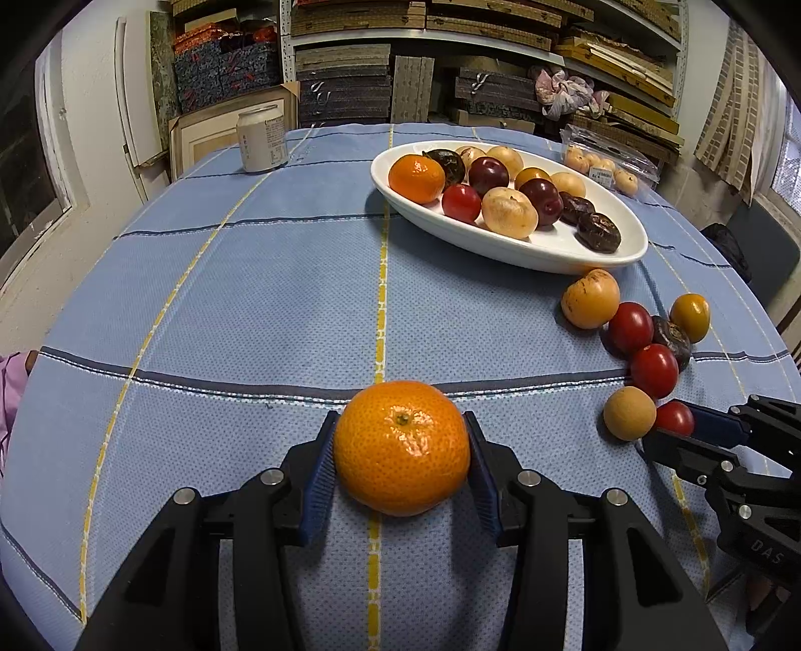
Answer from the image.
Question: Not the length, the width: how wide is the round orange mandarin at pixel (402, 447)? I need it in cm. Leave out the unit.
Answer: 4.4

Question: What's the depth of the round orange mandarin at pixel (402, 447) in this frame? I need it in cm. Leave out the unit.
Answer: 8.5

